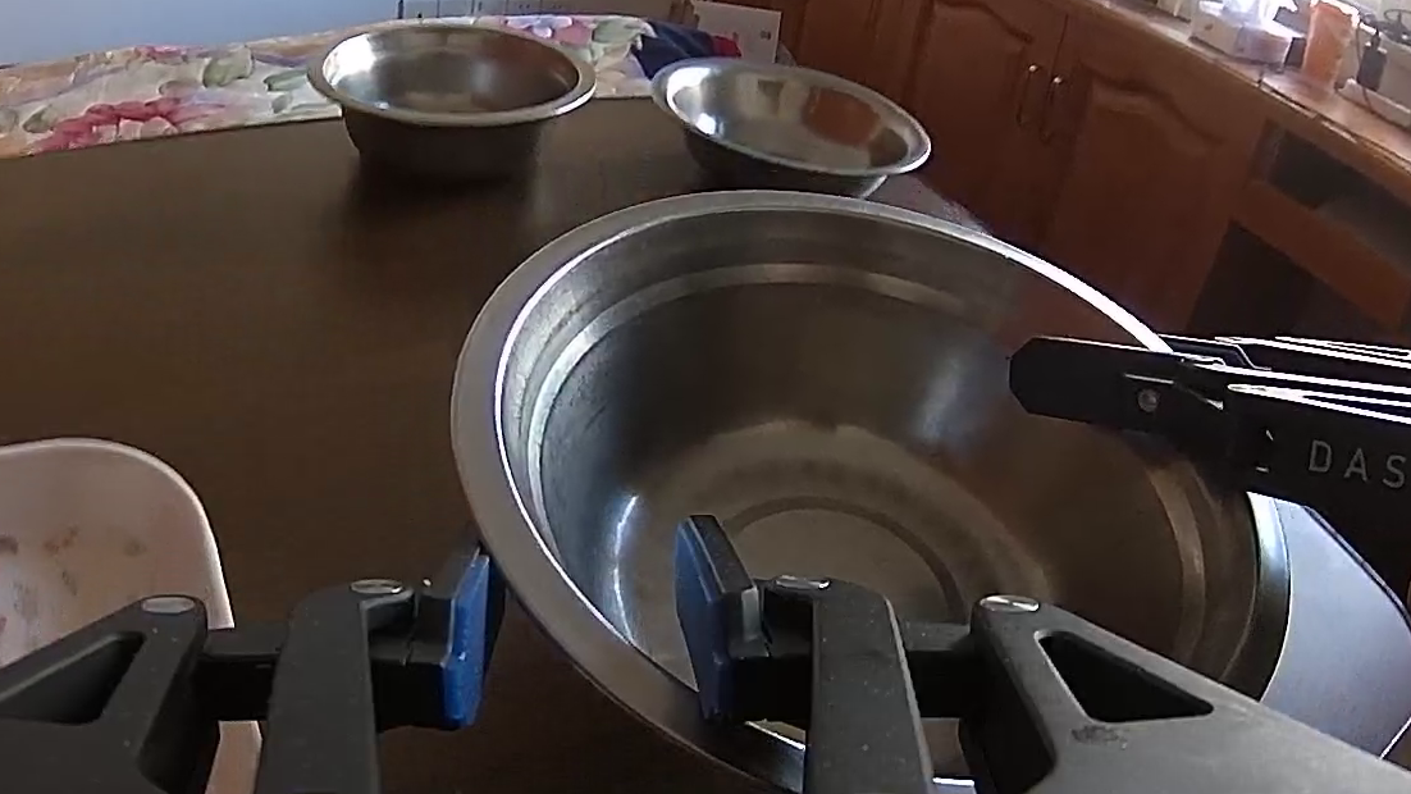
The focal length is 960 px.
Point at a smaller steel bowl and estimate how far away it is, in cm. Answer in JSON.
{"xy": [731, 100], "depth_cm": 46.6}
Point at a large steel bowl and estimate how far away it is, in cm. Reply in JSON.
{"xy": [781, 365], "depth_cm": 23.1}
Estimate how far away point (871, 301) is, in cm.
23.3
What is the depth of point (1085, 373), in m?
0.19
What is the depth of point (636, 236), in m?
0.22
